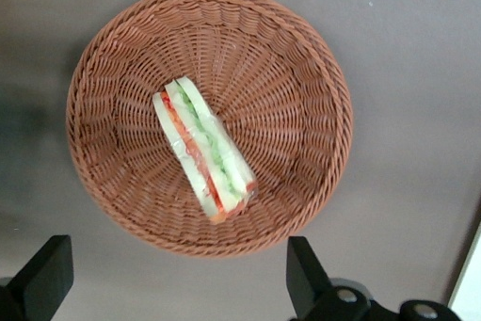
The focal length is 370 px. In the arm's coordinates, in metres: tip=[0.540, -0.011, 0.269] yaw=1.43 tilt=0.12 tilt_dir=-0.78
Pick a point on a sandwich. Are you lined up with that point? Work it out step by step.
Sandwich: at (202, 148)
Spot straight below the gripper: (210, 126)
Error right in the picture: about -0.006 m
Error up in the picture: about -0.017 m
Picture right, in the arm's axes = (cos(yaw), sin(yaw)) = (cos(1.43), sin(1.43)) = (0.140, 0.990)
Picture up, in the arm's axes = (-sin(yaw), cos(yaw)) = (-0.990, 0.140)
Move = error right * picture right + error up * picture up = -0.006 * (0.140, 0.990) + (-0.017) * (-0.990, 0.140) = (0.016, -0.008) m
Target = tip + move = (0.540, -0.011) + (0.016, -0.008) = (0.556, -0.019) m
Length of the move = sqrt(0.016^2 + (-0.008)^2) = 0.018 m
Lined up (within 0.02 m)? 0.018 < 0.02, so yes
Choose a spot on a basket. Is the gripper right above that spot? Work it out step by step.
Basket: at (300, 63)
Spot straight below the gripper: (210, 126)
Error right in the picture: about 0.090 m
Error up in the picture: about 0.055 m
Picture right, in the arm's axes = (cos(yaw), sin(yaw)) = (cos(1.43), sin(1.43)) = (0.140, 0.990)
Picture up, in the arm's axes = (-sin(yaw), cos(yaw)) = (-0.990, 0.140)
Move = error right * picture right + error up * picture up = 0.090 * (0.140, 0.990) + 0.055 * (-0.990, 0.140) = (-0.042, 0.097) m
Target = tip + move = (0.540, -0.011) + (-0.042, 0.097) = (0.498, 0.086) m
Length of the move = sqrt((-0.042)^2 + 0.097^2) = 0.106 m
Lined up (within 0.02 m)? 0.106 >= 0.02, so no
